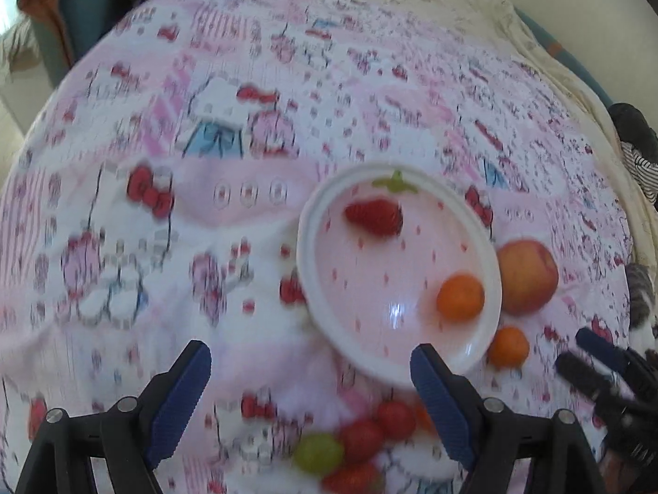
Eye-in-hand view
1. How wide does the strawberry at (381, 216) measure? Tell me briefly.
About 3 cm.
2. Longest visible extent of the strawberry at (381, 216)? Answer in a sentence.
I'd guess 5 cm.
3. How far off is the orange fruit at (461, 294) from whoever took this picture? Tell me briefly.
21 cm from the camera.
